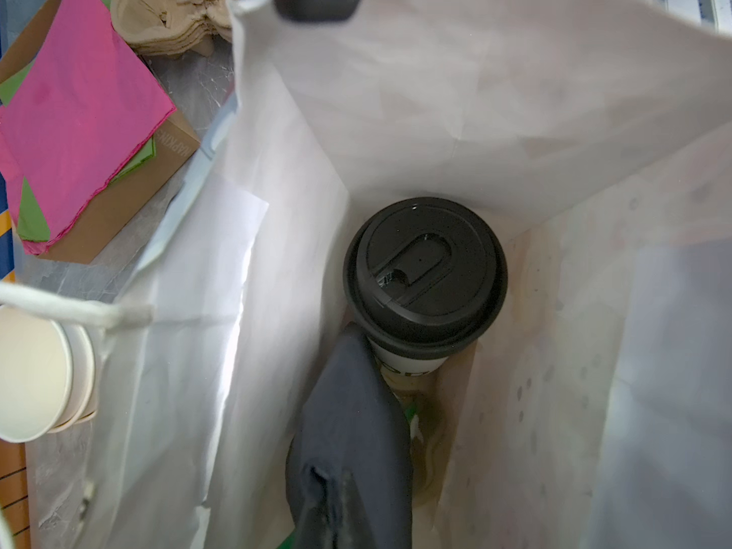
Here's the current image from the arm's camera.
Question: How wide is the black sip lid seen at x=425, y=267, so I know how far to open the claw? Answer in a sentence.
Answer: The real width of the black sip lid seen at x=425, y=267 is roughly 8.3 cm.

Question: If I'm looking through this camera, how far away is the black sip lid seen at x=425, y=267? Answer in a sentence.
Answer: Seen from the camera, the black sip lid seen at x=425, y=267 lies at a depth of 17.5 cm.

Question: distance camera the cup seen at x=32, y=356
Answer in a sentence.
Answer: The camera is separated from the cup seen at x=32, y=356 by 23.7 cm.

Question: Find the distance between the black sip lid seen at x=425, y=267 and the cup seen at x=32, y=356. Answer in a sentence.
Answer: Taking depth into account, the black sip lid seen at x=425, y=267 and the cup seen at x=32, y=356 are 27.0 cm apart.

